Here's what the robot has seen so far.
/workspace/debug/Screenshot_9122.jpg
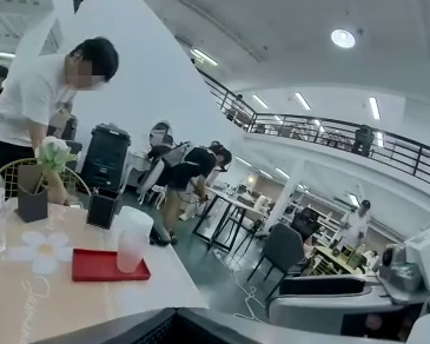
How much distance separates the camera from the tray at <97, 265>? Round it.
Approx. 0.33 m
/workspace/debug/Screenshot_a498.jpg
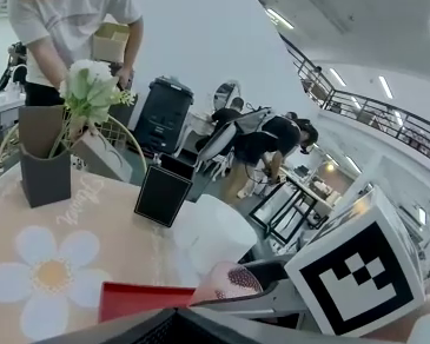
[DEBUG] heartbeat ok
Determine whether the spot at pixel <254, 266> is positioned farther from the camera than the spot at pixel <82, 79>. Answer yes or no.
No
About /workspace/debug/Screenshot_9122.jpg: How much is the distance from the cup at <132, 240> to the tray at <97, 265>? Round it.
Approx. 0.11 m
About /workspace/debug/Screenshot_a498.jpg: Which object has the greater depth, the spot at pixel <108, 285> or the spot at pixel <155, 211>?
The spot at pixel <155, 211>
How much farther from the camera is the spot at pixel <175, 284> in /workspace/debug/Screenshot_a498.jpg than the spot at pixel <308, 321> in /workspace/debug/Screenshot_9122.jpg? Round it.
0.14 m
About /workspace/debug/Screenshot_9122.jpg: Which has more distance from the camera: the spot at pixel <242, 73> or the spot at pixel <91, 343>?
The spot at pixel <242, 73>
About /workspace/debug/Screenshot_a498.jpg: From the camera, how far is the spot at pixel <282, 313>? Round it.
Approx. 0.10 m
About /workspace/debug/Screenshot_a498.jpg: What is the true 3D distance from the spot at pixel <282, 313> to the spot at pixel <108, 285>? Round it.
Approx. 0.20 m
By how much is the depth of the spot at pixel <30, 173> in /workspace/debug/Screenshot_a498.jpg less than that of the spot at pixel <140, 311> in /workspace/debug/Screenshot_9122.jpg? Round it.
0.07 m
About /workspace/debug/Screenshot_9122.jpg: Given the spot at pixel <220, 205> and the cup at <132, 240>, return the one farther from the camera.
The spot at pixel <220, 205>
